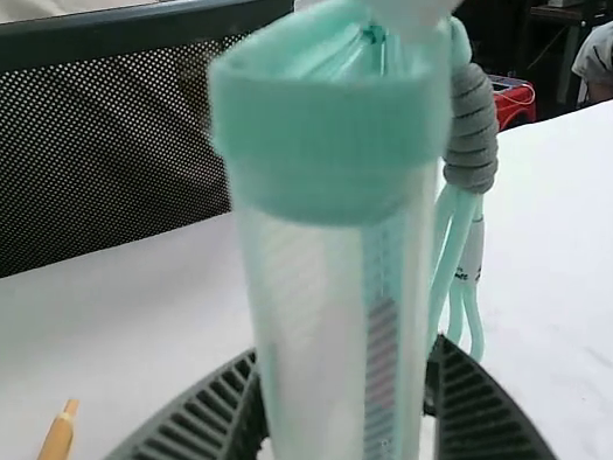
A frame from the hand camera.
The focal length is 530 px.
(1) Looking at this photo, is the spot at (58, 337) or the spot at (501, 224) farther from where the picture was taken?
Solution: the spot at (501, 224)
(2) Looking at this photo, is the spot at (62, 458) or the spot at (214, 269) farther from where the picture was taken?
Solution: the spot at (214, 269)
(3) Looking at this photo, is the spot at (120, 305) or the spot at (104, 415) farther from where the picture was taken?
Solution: the spot at (120, 305)
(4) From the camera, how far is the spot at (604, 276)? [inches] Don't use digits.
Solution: fourteen inches
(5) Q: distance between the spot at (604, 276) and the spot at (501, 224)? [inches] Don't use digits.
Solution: three inches
